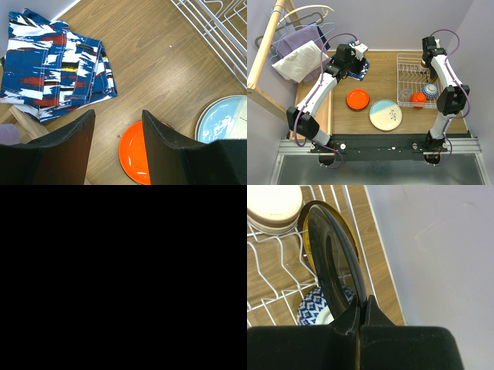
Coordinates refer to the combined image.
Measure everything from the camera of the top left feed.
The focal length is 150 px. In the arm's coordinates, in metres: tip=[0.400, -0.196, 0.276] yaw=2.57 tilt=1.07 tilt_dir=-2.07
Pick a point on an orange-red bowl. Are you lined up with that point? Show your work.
Orange-red bowl: at (135, 154)
Going straight down, the gripper lands at: (133, 119)
Gap right in the image ≈ 0.004 m
Gap up in the image ≈ -0.085 m
Image right, in the arm's axes = (cos(yaw), sin(yaw)) = (cos(2.57), sin(2.57)) = (-0.841, 0.541)
Image up, in the arm's axes = (-sin(yaw), cos(yaw)) = (-0.541, -0.841)
Move = gap right · image right + gap up · image up = 0.004 · (-0.841, 0.541) + (-0.085) · (-0.541, -0.841) = (0.043, 0.074) m
Goal = tip + move = (0.400, -0.196) + (0.043, 0.074) = (0.443, -0.122) m
Distance to move = √(0.043² + 0.074²) = 0.086 m
Lined up (within 0.02 m)? 0.086 ≥ 0.02, so no
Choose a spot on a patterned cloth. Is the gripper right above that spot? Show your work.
Patterned cloth: at (54, 69)
Going straight down, the gripper lands at: (133, 119)
Gap right in the image ≈ -0.199 m
Gap up in the image ≈ 0.124 m
Image right, in the arm's axes = (cos(yaw), sin(yaw)) = (cos(2.57), sin(2.57)) = (-0.841, 0.541)
Image up, in the arm's axes = (-sin(yaw), cos(yaw)) = (-0.541, -0.841)
Move = gap right · image right + gap up · image up = -0.199 · (-0.841, 0.541) + 0.124 · (-0.541, -0.841) = (0.100, -0.212) m
Goal = tip + move = (0.400, -0.196) + (0.100, -0.212) = (0.500, -0.408) m
Distance to move = √(0.100² + (-0.212)²) = 0.234 m
Lined up (within 0.02 m)? 0.234 ≥ 0.02, so no
